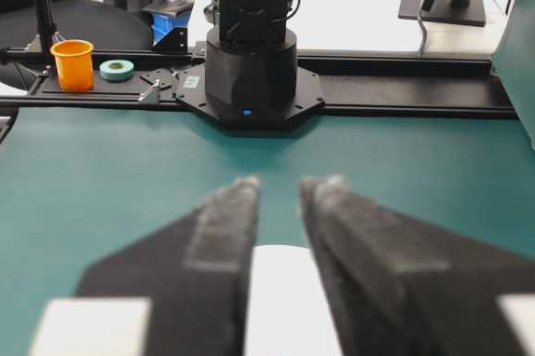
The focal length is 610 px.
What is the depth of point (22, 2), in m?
1.745
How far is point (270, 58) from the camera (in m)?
0.693
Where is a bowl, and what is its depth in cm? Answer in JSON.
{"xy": [292, 307], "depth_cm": 49.3}
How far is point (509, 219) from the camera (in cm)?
62.6
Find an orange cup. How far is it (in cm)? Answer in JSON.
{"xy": [73, 64], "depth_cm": 78.4}
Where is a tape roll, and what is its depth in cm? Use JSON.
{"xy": [116, 70], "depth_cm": 83.6}
